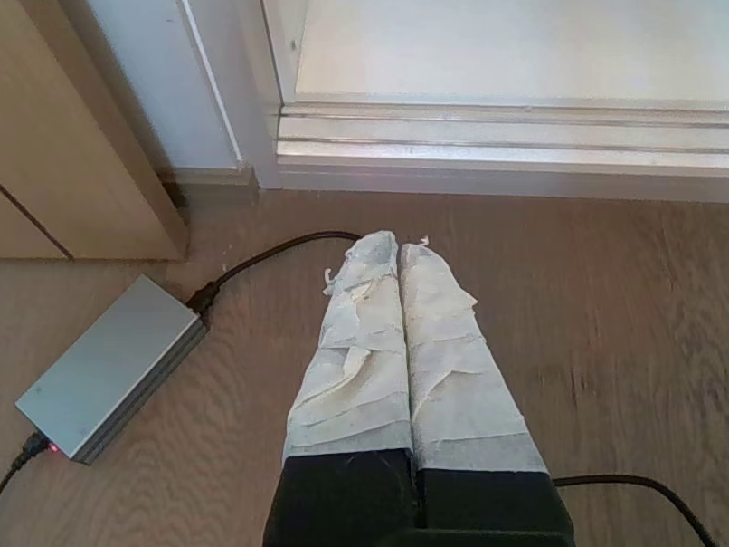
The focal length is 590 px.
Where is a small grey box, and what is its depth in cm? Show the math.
Position in the image: (96, 386)
Endpoints: (48, 437), (178, 301)
Size in pixels = √((178 − 48)² + (437 − 301)²) = 188 px
True size ≈ 20.7 cm
Distance from the camera = focal length × true size ÷ size in pixels = 590 × 20.7 ÷ 188 = 65.0 cm
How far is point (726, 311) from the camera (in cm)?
75.0
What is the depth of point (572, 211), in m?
0.822
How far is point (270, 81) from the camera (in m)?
0.769
